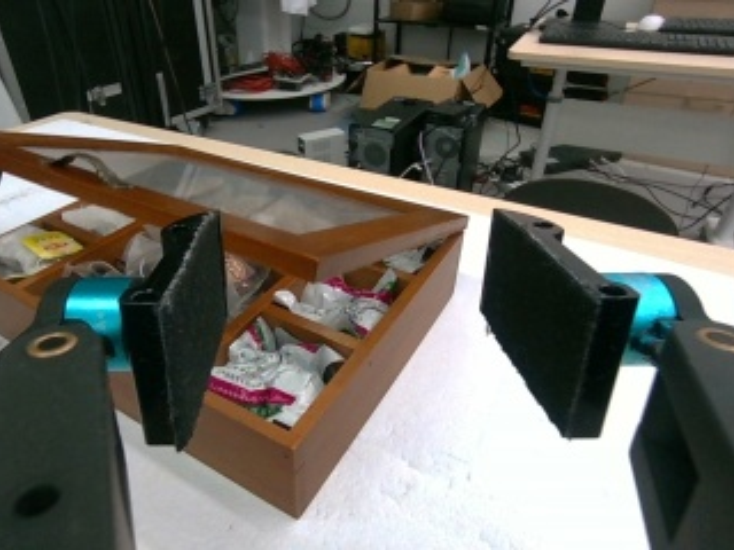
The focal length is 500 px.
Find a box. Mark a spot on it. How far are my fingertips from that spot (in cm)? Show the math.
Where the fingertips would meet: pixel (355, 303), depth: about 11.2 cm
Box: pixel (402, 76), depth: about 237.5 cm
Ahead = object depth - fingertip depth = 237.5 - 11.2 = 226.3 cm
Right of the fingertips: about 40.2 cm
Down from the fingertips: about -95.0 cm
Distance = sqrt(ahead^2 + right^2 + down^2) = sqrt(226.3^2 + 40.2^2 + (-95.0)^2) = 248.7 cm
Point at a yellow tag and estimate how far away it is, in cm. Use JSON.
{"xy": [51, 246], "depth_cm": 31.2}
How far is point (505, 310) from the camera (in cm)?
10.3
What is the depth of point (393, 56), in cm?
299.9
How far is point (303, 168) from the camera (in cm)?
58.0
